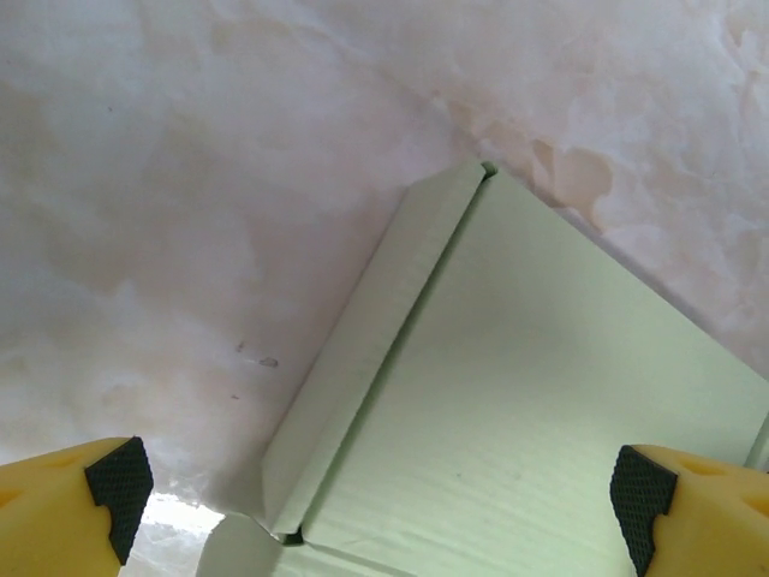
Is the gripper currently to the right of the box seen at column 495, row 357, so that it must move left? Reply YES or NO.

NO.

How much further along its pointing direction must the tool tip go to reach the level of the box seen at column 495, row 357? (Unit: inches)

1.3

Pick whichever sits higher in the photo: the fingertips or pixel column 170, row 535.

The fingertips.

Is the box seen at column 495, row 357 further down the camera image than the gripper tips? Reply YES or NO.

NO.

